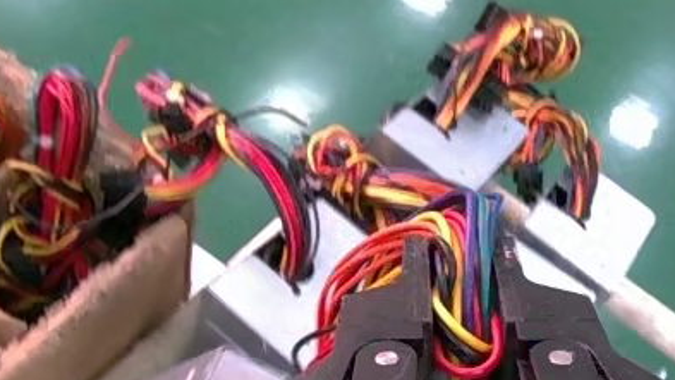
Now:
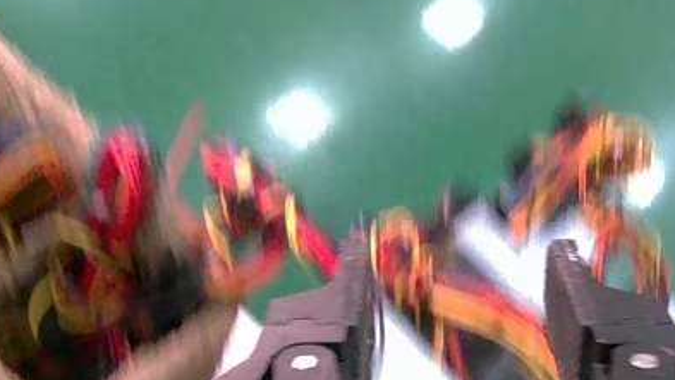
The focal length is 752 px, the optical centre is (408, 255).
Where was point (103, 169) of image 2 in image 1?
[42, 103]
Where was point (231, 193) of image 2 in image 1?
[165, 115]
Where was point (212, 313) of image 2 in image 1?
[161, 223]
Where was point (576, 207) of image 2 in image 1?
[501, 96]
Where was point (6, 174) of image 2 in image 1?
out of view
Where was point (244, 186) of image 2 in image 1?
[176, 106]
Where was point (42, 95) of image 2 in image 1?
out of view
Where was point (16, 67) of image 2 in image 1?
out of view
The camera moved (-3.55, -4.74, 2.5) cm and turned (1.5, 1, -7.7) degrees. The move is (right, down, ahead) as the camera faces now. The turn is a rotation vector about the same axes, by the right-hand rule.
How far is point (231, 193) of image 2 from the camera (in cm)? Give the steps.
In image 1: (165, 115)
Lens distortion: small
Without the rotation = (165, 115) rotated by (-1.5, -1, 7.7) degrees = (171, 102)
Disparity in y = 102 − 193 = -91 px
Pixels from centre = 102 − 255 = -153 px
Depth = (focal length × move down − pixels from centre × move ahead) ÷ disparity = (752 × (-4.74) − (-153) × 2.5) ÷ (-91) = (-3564.48 − (-382.5)) ÷ (-91) = -3181.98 ÷ (-91) = 35.0 cm
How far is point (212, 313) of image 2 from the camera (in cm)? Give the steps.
In image 1: (161, 223)
Lens distortion: small
Without the rotation = (161, 223) rotated by (-1.5, -1, 7.7) degrees = (152, 209)
Disparity in y = 209 − 313 = -104 px
Pixels from centre = 209 − 255 = -46 px
Depth = (focal length × move down − pixels from centre × move ahead) ÷ disparity = (752 × (-4.74) − (-46) × 2.5) ÷ (-104) = (-3564.48 − (-115)) ÷ (-104) = -3449.48 ÷ (-104) = 33.2 cm
